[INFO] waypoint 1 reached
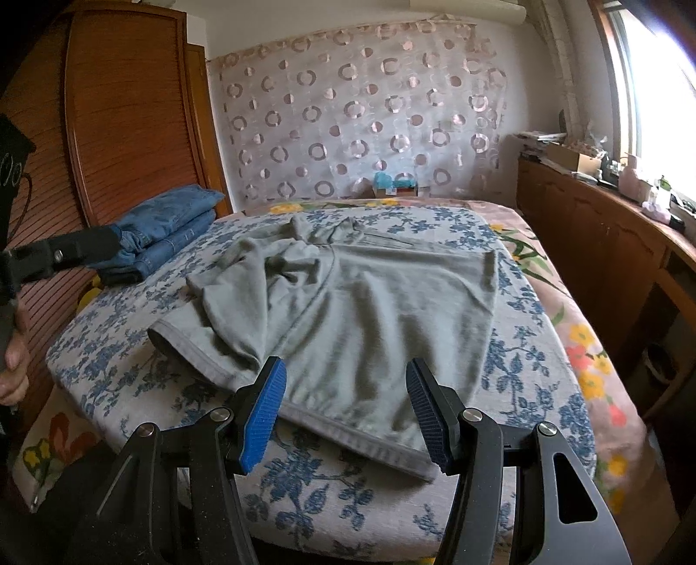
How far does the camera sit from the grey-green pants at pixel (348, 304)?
approximately 23.9 cm
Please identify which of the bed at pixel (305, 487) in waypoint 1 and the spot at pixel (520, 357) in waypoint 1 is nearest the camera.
the bed at pixel (305, 487) in waypoint 1
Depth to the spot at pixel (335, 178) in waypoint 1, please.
approximately 194.7 cm
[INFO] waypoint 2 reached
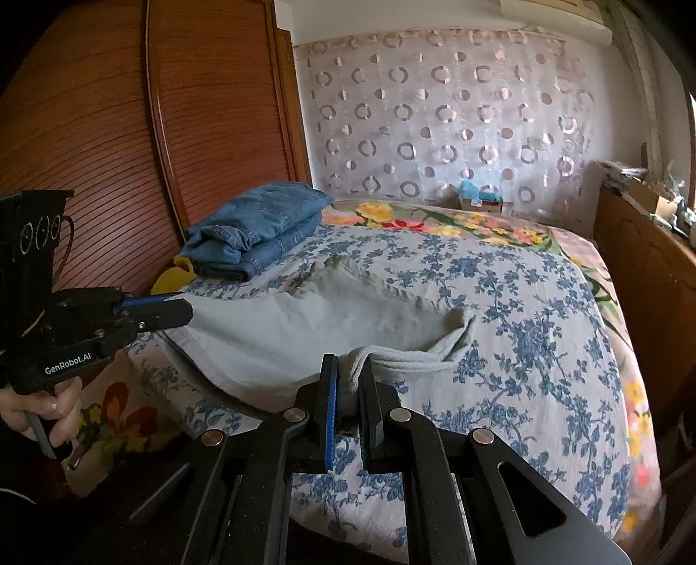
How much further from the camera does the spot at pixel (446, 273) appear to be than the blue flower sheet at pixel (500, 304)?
approximately 7.6 cm
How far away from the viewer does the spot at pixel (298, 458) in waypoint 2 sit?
approximately 6.6 cm
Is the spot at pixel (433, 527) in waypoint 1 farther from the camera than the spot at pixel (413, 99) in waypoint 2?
no
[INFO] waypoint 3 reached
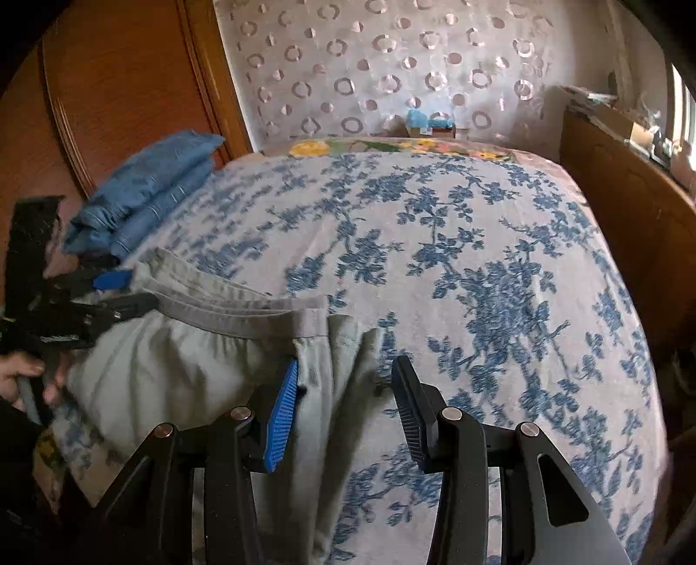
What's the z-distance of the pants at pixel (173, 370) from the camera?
approximately 14.9 cm
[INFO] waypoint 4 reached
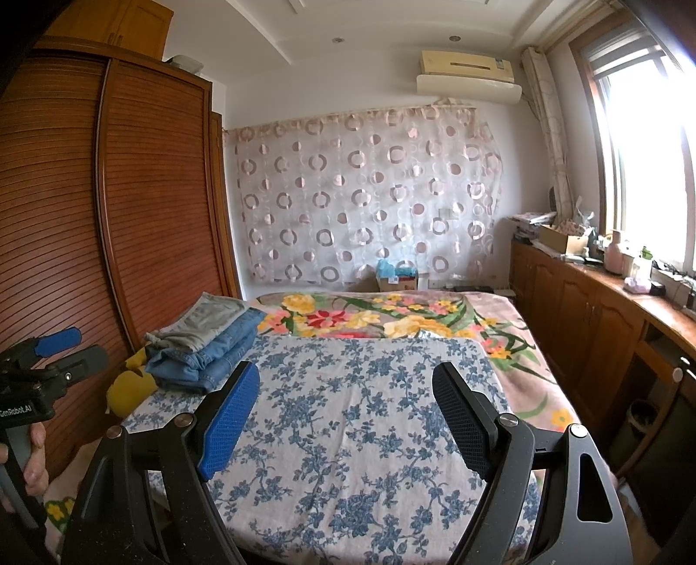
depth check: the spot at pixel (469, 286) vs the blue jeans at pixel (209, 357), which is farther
the spot at pixel (469, 286)
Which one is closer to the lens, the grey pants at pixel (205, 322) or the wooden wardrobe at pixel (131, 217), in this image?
the grey pants
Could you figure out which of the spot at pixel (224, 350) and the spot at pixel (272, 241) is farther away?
the spot at pixel (272, 241)
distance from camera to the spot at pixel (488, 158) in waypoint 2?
approximately 157.0 cm
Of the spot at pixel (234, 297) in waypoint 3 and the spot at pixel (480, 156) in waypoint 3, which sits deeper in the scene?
the spot at pixel (480, 156) in waypoint 3
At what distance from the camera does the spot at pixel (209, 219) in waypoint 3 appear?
approximately 30.0 cm
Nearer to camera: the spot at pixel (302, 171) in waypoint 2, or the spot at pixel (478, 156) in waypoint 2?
the spot at pixel (302, 171) in waypoint 2
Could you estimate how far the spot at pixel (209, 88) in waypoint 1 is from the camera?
approximately 159.5 cm
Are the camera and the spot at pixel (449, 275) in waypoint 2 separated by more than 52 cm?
no
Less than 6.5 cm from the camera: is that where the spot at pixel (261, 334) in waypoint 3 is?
no
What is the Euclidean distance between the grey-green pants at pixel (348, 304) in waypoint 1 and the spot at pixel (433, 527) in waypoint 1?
approximately 18.5 cm
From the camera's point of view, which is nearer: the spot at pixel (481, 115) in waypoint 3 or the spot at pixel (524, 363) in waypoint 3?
the spot at pixel (524, 363) in waypoint 3
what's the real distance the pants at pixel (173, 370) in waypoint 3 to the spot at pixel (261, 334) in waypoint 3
approximately 6.7 cm
